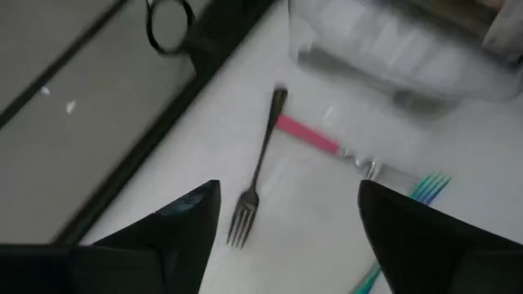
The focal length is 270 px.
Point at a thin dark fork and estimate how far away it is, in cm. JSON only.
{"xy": [243, 216], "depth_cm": 31.7}
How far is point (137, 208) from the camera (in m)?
0.327
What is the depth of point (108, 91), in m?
1.320
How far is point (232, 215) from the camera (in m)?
0.322
